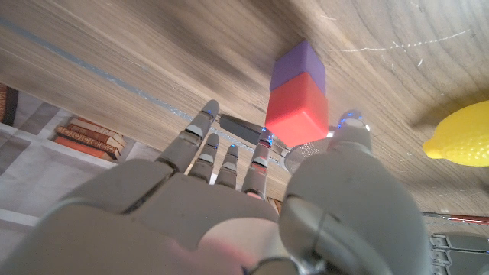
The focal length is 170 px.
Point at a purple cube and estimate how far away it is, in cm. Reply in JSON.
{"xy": [299, 61], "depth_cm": 15.1}
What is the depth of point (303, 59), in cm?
14.9
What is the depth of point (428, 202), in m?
0.40
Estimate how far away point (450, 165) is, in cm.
27.1
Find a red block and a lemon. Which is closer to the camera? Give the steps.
Red block: pixel (296, 121), depth: about 13.5 cm
Lemon: pixel (451, 144), depth: about 18.0 cm
Comparison: 13.5 < 18.0
Answer: red block
